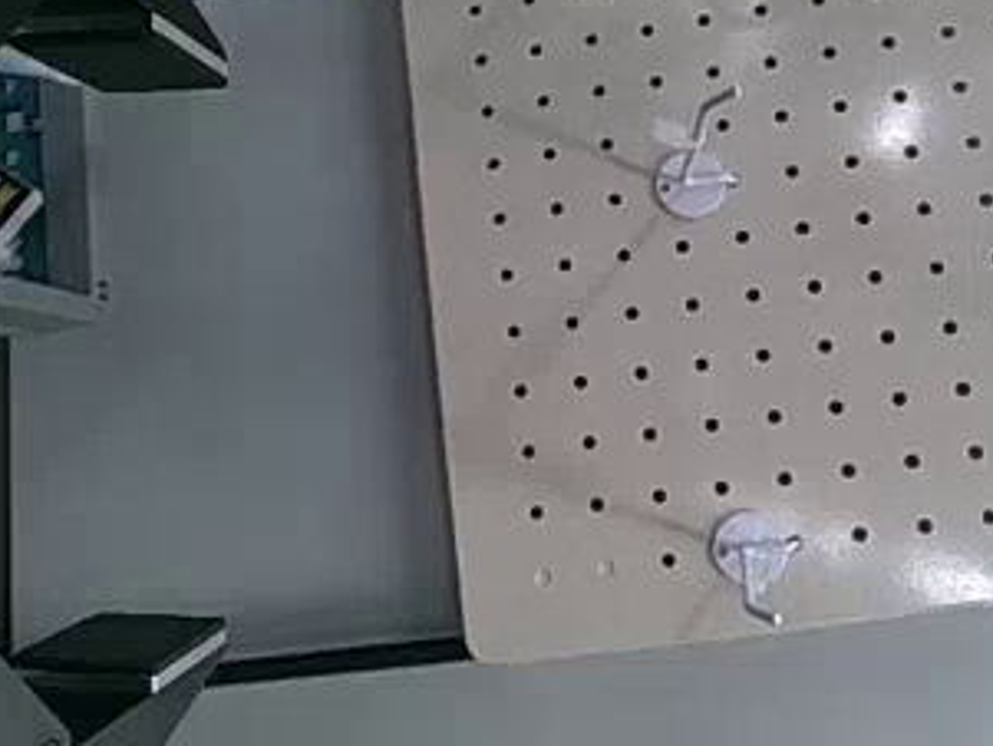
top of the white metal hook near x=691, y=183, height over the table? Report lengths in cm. 9.1
